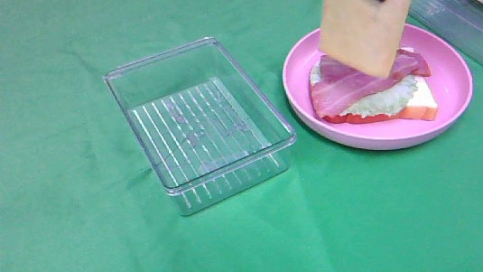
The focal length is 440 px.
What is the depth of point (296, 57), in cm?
53.3
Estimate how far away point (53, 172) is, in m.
0.463
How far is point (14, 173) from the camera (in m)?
0.463
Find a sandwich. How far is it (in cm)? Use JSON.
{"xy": [346, 95], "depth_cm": 48.5}
